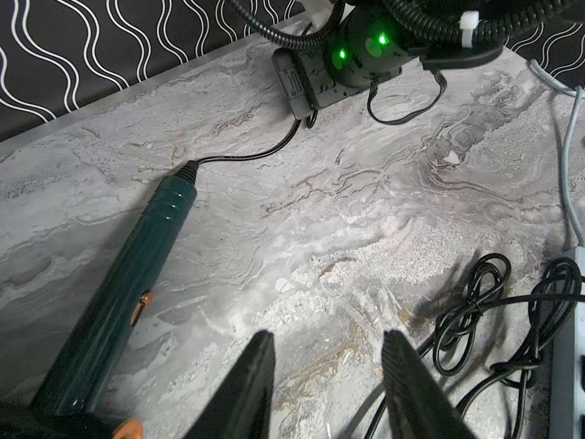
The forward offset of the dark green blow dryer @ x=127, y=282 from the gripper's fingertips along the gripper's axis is 10 centimetres.
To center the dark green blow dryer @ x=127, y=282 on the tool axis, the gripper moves 14 centimetres left and 7 centimetres down.
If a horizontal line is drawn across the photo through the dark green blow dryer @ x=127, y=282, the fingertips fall below it.
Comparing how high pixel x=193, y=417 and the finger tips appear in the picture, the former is lower.
